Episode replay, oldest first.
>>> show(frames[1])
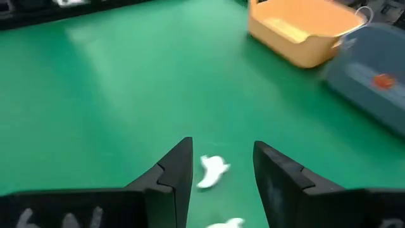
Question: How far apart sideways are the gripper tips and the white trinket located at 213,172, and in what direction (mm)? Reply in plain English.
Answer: The lateral offset of the white trinket located at 213,172 from the gripper fingertips is 3 millimeters left.

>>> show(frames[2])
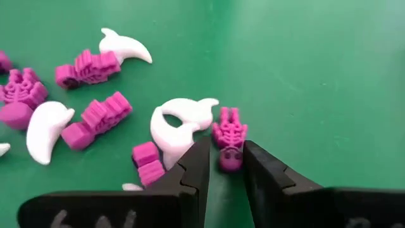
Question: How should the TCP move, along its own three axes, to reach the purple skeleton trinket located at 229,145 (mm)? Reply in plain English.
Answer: The hand-frame displacement from the fingertips to the purple skeleton trinket located at 229,145 is 2 millimeters right, 5 millimeters up and 5 millimeters back.

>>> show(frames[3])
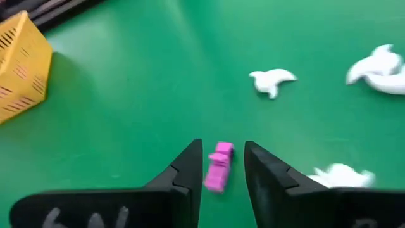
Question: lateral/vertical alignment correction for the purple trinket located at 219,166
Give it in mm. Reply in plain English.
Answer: To point right at the purple trinket located at 219,166, I need to shift 1 millimeter left and 25 millimeters down.

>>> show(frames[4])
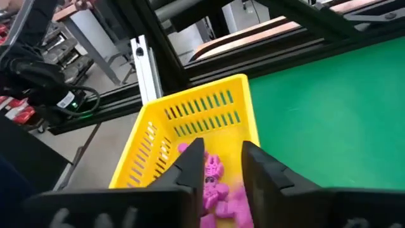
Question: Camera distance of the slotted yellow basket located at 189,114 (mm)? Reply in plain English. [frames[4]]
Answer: Seen from the camera, the slotted yellow basket located at 189,114 lies at a depth of 208 millimeters.

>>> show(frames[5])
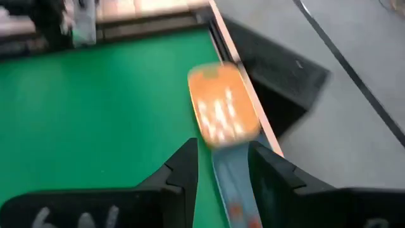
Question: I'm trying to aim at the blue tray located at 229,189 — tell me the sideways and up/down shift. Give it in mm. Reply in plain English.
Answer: To face the blue tray located at 229,189 head-on, the hand should translate 30 millimeters right and 188 millimeters down.

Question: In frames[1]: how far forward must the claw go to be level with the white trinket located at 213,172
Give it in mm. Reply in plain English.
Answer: Along where the gripper points, the separation between its tips and the white trinket located at 213,172 is 61 millimeters.

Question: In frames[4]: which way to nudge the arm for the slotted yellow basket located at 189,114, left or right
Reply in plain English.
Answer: Compared with the jaws, the slotted yellow basket located at 189,114 is off to the left.

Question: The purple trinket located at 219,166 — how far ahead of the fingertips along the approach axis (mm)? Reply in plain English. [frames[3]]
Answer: Measured along the approach axis, the fingertips are short of the purple trinket located at 219,166 by 22 millimeters.

